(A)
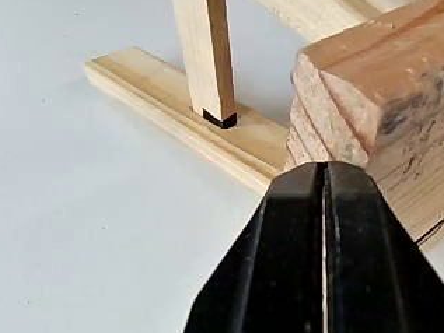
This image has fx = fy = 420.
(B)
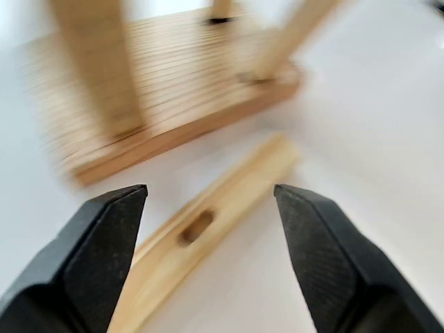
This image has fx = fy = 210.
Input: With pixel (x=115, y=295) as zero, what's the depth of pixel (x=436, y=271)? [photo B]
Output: Pixel (x=436, y=271) sits 0.116 m further back.
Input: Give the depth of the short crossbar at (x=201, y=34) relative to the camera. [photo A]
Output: Close to 0.200 m.
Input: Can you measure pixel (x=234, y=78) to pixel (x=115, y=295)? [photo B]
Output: 0.196 m or so.
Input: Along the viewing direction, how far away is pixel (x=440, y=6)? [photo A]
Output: 0.103 m.
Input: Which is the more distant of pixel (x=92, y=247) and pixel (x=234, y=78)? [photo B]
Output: The more distant is pixel (x=234, y=78).
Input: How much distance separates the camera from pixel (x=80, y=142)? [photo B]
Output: The camera is 0.155 m from pixel (x=80, y=142).
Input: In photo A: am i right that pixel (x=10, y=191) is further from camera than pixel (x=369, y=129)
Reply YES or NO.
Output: YES
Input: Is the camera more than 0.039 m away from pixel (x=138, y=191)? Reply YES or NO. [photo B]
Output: YES
